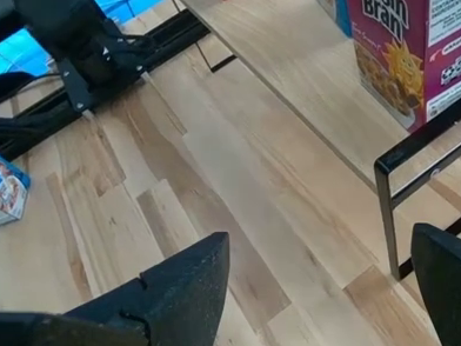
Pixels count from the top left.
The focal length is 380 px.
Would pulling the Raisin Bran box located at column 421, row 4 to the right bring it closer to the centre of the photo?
No.
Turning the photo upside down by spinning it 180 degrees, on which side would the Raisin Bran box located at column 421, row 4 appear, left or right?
Left.
